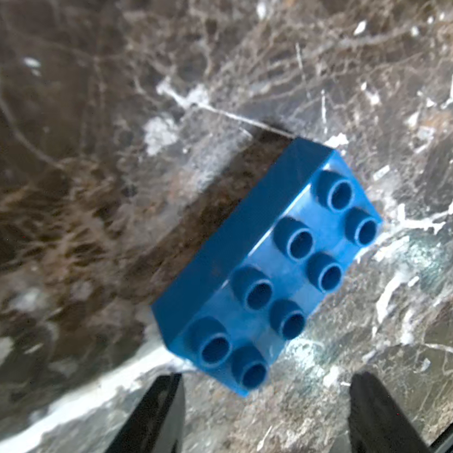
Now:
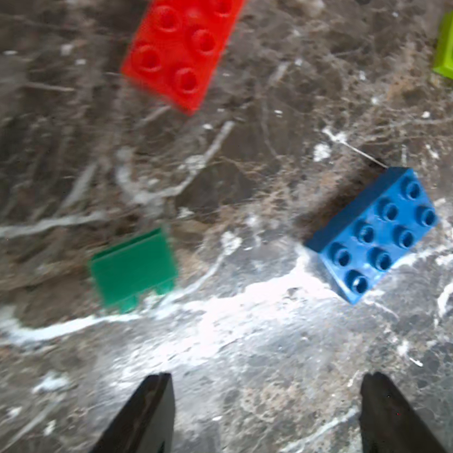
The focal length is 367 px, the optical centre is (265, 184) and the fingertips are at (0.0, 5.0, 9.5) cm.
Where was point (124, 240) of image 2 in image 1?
out of view
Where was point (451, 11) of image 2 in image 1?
out of view
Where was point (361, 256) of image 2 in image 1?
[252, 326]
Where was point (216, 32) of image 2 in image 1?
out of view
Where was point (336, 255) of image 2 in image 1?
[202, 348]
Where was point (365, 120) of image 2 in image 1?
[246, 54]
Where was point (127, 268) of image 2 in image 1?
out of view
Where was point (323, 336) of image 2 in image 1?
[211, 413]
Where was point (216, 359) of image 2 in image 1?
out of view
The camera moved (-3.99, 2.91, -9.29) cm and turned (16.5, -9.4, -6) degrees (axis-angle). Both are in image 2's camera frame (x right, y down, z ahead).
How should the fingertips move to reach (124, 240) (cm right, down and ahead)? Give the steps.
Match in image 1: out of view, so can't triangulate
Depth by eye ≈ 16.2 cm
Right of the camera ≈ -6.2 cm
Down from the camera ≈ 2.3 cm
From the fingertips = (right, down, depth) - fingertips = (-6.2, 2.3, 16.2) - (0.0, 5.0, 9.5) = (-6.2, -2.7, 6.7) cm
Between the fingers? no
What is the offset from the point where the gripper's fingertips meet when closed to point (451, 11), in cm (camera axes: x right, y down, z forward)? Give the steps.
Match in image 1: out of view, so can't triangulate
Depth by eye ≈ 20.2 cm
Right of the camera ≈ 10.3 cm
Down from the camera ≈ -9.0 cm
From the fingertips = (right, down, depth) - fingertips = (10.3, -9.0, 20.2) - (0.0, 5.0, 9.5) = (10.3, -14.0, 10.7) cm
Between the fingers? no
